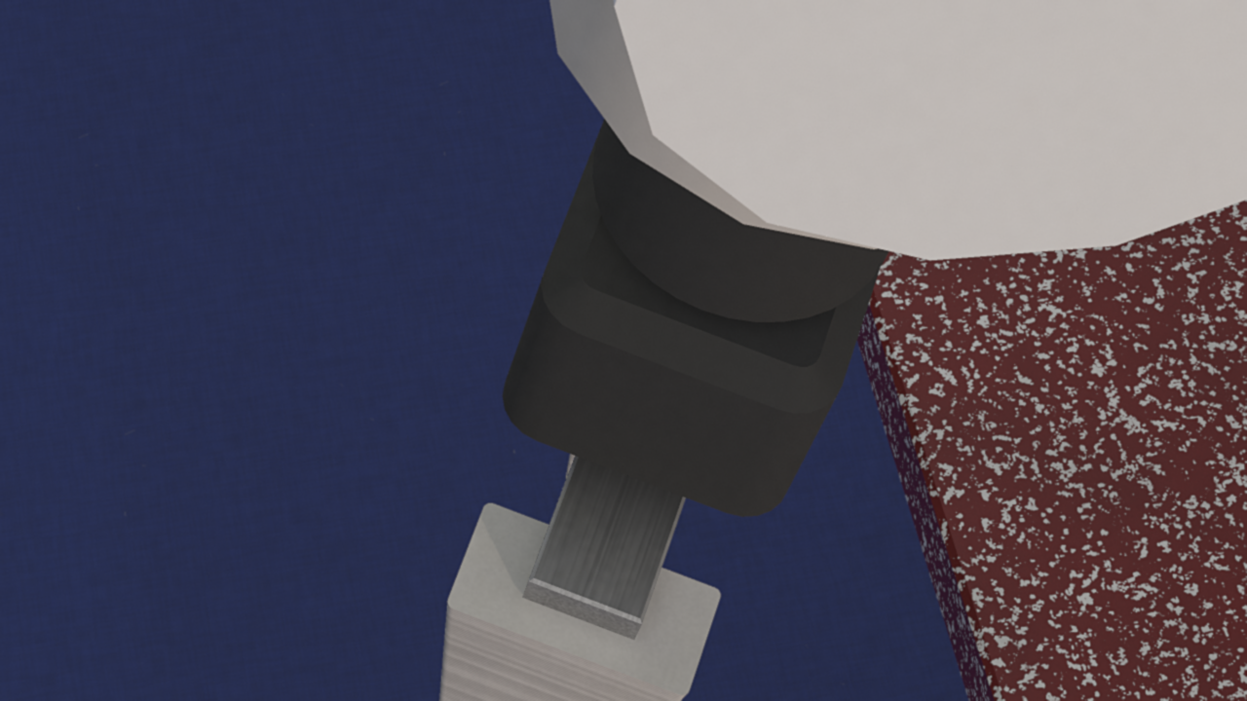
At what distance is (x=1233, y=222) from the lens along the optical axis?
1008 millimetres

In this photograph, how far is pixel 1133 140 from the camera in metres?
0.369

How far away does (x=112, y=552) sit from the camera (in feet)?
5.905

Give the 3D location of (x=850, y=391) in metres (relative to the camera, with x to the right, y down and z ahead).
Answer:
(0.124, 0.023, 1.872)

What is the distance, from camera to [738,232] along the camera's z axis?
441 mm

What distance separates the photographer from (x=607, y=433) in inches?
18.81

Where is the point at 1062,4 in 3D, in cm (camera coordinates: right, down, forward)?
(4.5, -3.5, 34.9)

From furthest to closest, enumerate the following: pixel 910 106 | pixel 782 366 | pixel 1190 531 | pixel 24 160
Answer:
pixel 24 160 > pixel 1190 531 > pixel 782 366 > pixel 910 106

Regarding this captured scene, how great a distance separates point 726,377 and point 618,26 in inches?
2.78

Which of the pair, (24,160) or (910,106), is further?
(24,160)

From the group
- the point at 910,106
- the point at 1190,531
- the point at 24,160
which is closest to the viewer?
the point at 910,106

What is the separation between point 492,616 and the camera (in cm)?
48.1

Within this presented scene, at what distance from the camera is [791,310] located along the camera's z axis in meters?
0.456

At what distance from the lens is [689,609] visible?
488 millimetres

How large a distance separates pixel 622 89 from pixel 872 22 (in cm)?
6.8

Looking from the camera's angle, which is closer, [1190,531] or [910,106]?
[910,106]

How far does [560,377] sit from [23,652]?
52.62 inches

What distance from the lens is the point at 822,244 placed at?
0.443 metres

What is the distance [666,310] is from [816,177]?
94 millimetres

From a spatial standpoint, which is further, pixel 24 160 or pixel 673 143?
pixel 24 160

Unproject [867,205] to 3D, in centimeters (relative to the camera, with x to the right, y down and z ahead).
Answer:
(2.7, -1.6, 37.2)

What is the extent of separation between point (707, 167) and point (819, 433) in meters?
1.496

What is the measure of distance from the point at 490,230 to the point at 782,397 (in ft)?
4.844
